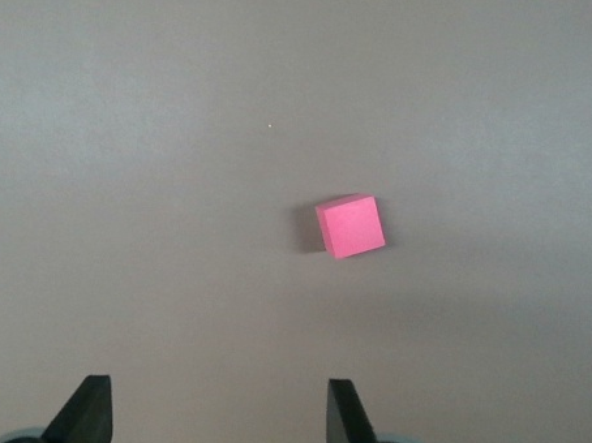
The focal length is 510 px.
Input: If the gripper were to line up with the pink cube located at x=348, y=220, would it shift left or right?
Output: The pink cube located at x=348, y=220 is positioned to the gripper's right.
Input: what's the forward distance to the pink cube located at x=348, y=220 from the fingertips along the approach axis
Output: Only counting the approach direction, the pink cube located at x=348, y=220 is forward of the fingertip plane by 41.6 centimeters.
